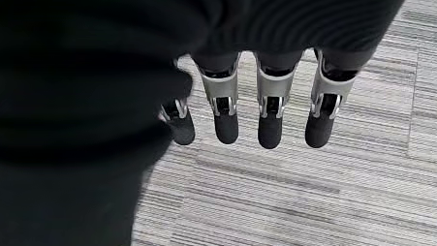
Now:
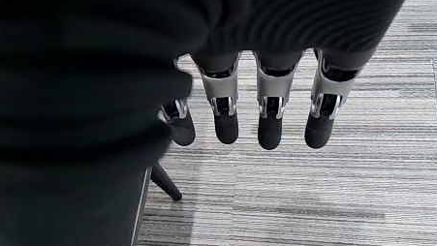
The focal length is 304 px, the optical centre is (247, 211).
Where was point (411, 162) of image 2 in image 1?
[375, 145]
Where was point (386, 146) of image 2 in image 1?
[355, 126]
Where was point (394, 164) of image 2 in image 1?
[360, 144]
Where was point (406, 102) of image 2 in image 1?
[384, 86]
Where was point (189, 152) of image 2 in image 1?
hidden
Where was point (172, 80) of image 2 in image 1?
on the gripper
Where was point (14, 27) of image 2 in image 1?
on the gripper
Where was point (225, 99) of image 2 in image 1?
on the gripper
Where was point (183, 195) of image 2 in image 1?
hidden
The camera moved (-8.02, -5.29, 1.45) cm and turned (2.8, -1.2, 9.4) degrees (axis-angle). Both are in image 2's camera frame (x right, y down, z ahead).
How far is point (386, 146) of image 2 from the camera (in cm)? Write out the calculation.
In image 1: (355, 126)
Lens distortion: small
With the camera's turn undone = (355, 126) rotated by (-2.8, 1.2, -9.4) degrees = (347, 124)
Parallax in x = 347 - 386 = -39 px
Pixels from centre = 347 - 247 = 100 px
Depth = (focal length * move right - pixels from centre * move ahead) / parallax = (304 * (-8.02) - 100 * 1.45) / (-39) = (-2438.08 - 145) / (-39) = -2583.08 / (-39) = 66.2 cm
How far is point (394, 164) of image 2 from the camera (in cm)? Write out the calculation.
In image 1: (360, 144)
Lens distortion: small
With the camera's turn undone = (360, 144) rotated by (-2.8, 1.2, -9.4) degrees = (355, 141)
Parallax in x = 355 - 394 = -39 px
Pixels from centre = 355 - 247 = 108 px
Depth = (focal length * move right - pixels from centre * move ahead) / parallax = (304 * (-8.02) - 108 * 1.45) / (-39) = (-2438.08 - 156.6) / (-39) = -2594.68 / (-39) = 66.5 cm
